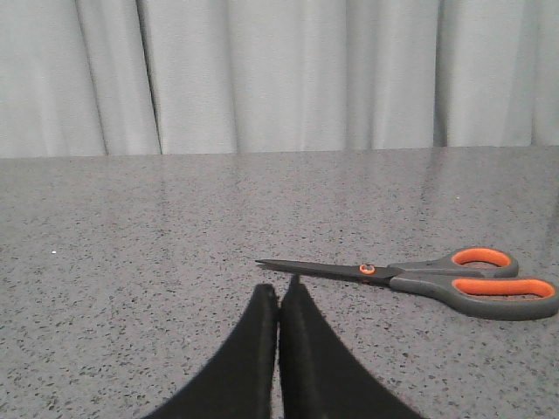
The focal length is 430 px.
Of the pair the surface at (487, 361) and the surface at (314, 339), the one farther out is the surface at (487, 361).
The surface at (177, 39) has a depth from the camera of 545 mm.
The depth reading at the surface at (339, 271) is 304 mm.
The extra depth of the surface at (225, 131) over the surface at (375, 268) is 294 mm.
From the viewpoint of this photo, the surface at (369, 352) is 239 mm away.
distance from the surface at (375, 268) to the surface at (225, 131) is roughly 355 mm
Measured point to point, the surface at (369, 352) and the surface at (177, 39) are 451 mm apart.
